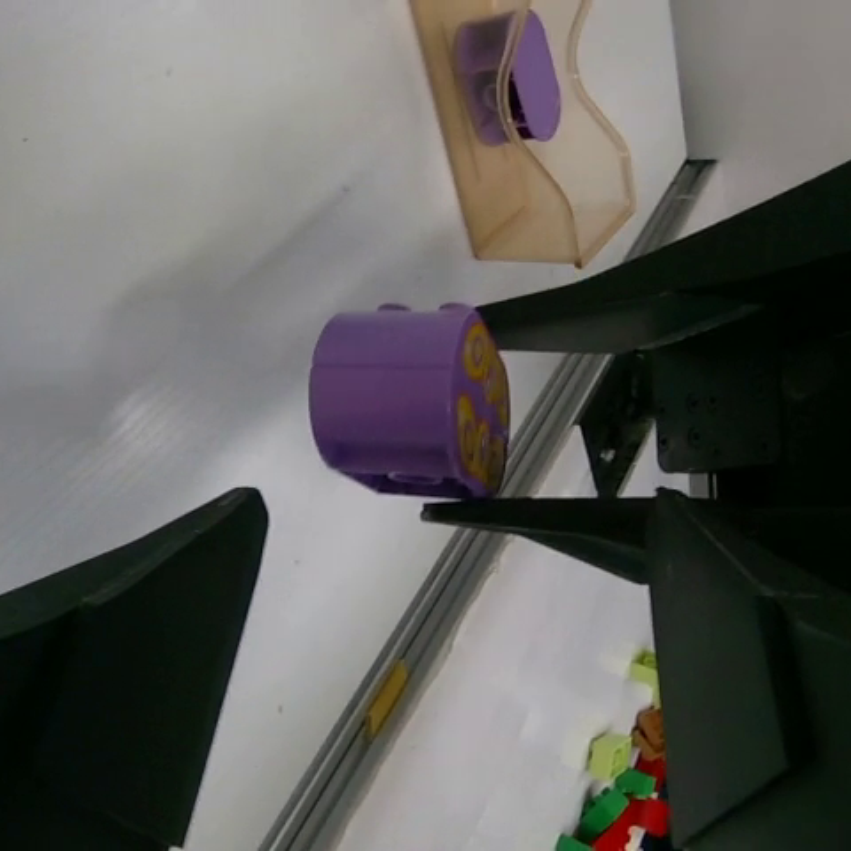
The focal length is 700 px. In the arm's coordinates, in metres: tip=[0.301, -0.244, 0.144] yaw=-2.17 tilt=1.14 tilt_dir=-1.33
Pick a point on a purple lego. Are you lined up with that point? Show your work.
Purple lego: pixel (408, 385)
Spot straight below the gripper: (104, 447)
Offset right in the image ≈ -0.003 m
Offset up in the image ≈ 0.027 m
Image right, in the arm's axes = (cos(yaw), sin(yaw)) = (cos(-2.17), sin(-2.17)) = (-0.564, -0.826)
Image up, in the arm's axes = (-sin(yaw), cos(yaw)) = (0.826, -0.564)
Move = offset right * image right + offset up * image up = -0.003 * (-0.564, -0.826) + 0.027 * (0.826, -0.564) = (0.024, -0.013) m
New position = tip + move = (0.301, -0.244) + (0.024, -0.013) = (0.325, -0.257) m
Length of the move = sqrt(0.024^2 + (-0.013)^2) = 0.027 m
Lined up (within 0.02 m)? 0.027 >= 0.02, so no
